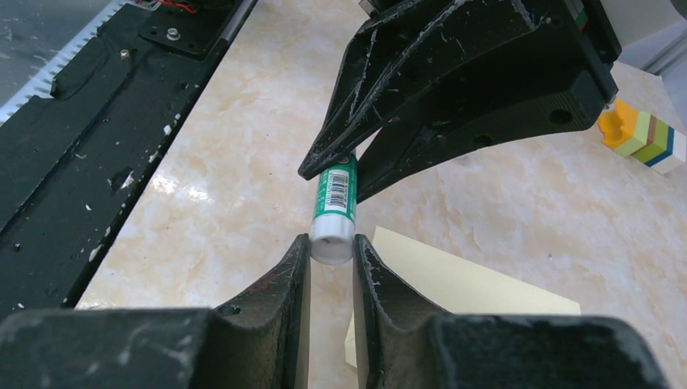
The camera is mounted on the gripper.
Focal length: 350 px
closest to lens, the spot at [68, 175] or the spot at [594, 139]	The spot at [68, 175]
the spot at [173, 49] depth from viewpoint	14.5 inches
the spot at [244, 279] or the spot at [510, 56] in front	The spot at [510, 56]
